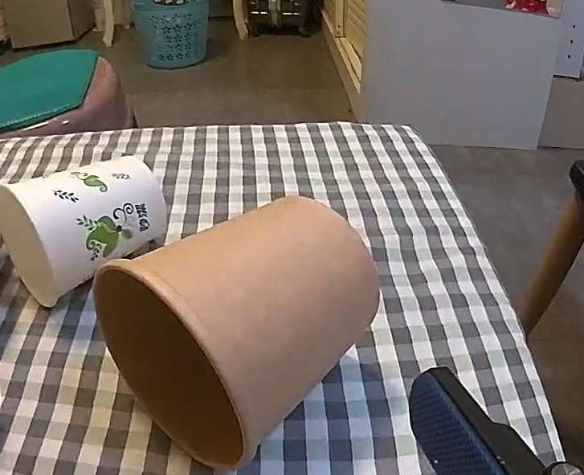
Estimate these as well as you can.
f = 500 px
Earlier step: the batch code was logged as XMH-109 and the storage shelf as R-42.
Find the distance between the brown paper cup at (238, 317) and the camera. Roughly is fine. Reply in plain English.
Estimated at 15 centimeters.
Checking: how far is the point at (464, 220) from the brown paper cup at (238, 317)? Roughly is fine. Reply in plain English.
It comes to 22 centimeters.
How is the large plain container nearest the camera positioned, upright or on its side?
Lying on its side
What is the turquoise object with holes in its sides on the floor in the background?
It is a plastic basket or bin.
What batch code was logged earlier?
The batch code logged was XMH-109.
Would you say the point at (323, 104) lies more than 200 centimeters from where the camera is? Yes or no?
No.
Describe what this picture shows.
A brown paper cup and a white cup with a green printed design lie on a checkered tablecloth, with part of a gripper at the lower right and a room with a turquoise basket behind.
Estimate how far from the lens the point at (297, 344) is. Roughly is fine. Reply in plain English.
About 16 centimeters.
